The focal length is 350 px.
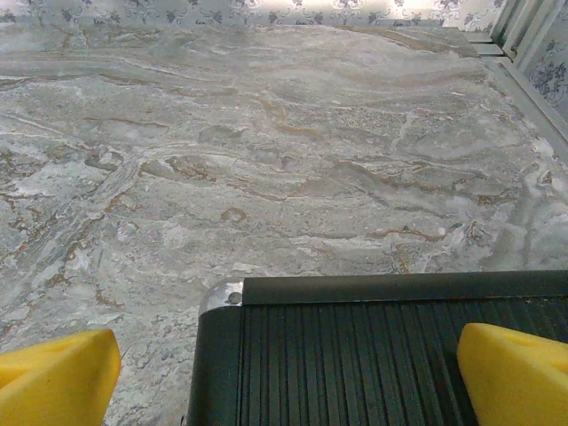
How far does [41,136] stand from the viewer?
251 mm

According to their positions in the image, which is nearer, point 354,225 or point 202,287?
point 202,287

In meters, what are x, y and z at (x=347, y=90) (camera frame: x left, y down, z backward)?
(-0.054, -0.107, -0.299)

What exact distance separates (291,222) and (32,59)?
0.984 ft

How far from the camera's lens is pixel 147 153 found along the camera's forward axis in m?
0.24

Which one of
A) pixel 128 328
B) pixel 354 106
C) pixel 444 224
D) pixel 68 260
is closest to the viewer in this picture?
pixel 128 328

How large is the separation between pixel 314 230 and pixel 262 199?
3.9 cm

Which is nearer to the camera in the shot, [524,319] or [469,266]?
[524,319]

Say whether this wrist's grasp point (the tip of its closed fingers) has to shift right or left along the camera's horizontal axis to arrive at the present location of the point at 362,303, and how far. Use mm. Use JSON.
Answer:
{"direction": "right", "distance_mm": 22}

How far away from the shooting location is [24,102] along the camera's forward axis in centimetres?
27.7

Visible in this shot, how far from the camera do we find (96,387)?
0.08 metres

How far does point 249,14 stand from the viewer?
0.39 m

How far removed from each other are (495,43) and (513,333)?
1.444ft

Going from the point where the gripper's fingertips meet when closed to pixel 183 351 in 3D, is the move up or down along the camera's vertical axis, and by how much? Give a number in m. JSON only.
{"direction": "down", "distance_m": 0.028}

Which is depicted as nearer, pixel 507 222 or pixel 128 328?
pixel 128 328

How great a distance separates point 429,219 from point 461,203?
0.03 m

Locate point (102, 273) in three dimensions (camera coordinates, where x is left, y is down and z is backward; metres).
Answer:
(0.097, 0.032, -0.183)

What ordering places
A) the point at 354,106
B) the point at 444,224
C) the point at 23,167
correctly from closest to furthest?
the point at 444,224 < the point at 23,167 < the point at 354,106

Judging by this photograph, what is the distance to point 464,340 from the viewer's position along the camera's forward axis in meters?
0.09

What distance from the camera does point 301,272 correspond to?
18.6 cm

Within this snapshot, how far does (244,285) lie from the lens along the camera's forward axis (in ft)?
0.35

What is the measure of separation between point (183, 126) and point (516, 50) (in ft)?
1.28

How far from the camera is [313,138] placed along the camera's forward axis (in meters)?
0.26

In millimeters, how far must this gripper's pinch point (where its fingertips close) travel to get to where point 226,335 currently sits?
18

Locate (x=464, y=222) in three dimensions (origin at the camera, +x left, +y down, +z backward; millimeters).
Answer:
(-110, 5, -211)

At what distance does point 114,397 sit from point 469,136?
0.920ft

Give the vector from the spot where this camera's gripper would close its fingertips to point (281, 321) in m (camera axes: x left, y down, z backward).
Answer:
(0.002, -0.004, -0.007)
